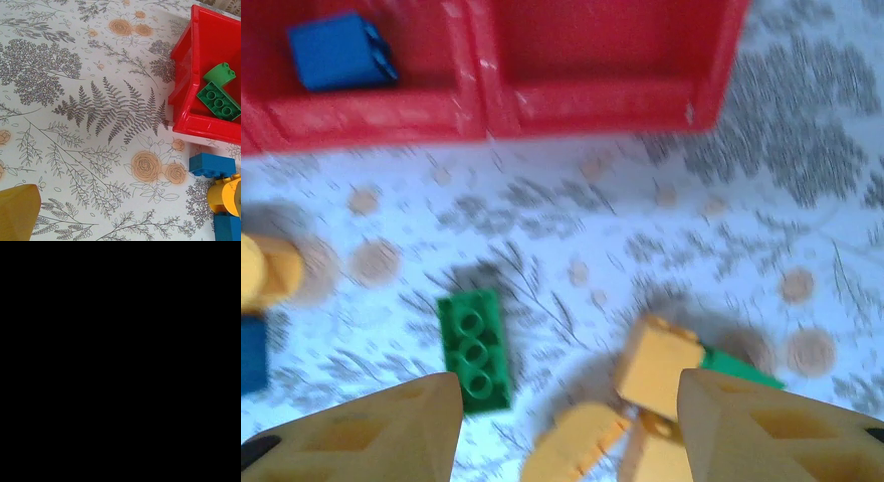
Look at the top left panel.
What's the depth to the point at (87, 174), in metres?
roughly 0.233 m
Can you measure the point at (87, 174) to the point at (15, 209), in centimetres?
roughly 15.5 cm
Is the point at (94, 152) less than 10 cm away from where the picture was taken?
no
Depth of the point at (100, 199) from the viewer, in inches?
roughly 8.8 in
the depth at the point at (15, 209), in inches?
roughly 3.2 in
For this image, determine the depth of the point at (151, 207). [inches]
roughly 9.0 in
